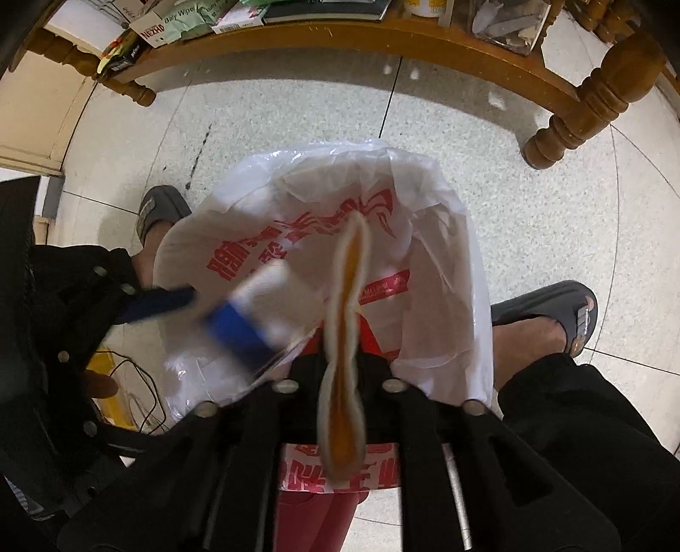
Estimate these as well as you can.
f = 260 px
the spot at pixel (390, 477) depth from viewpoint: 14.2 centimetres
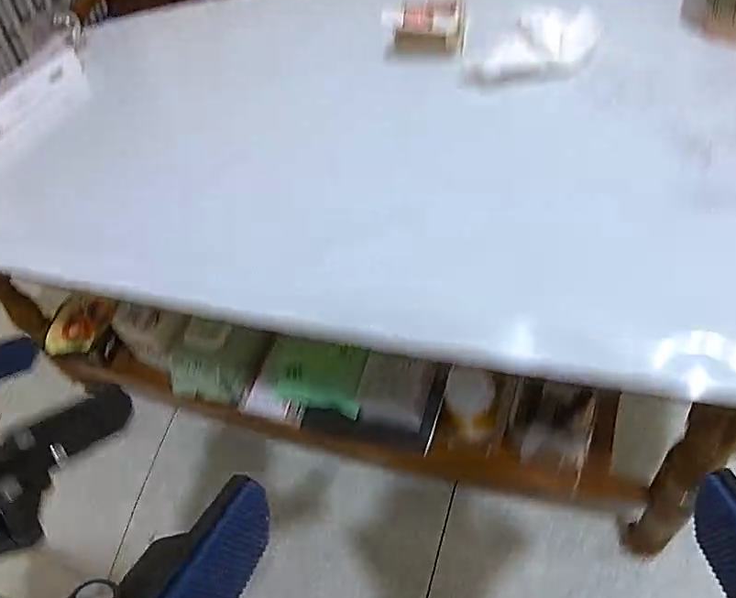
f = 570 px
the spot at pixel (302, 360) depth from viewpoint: 62.7 centimetres
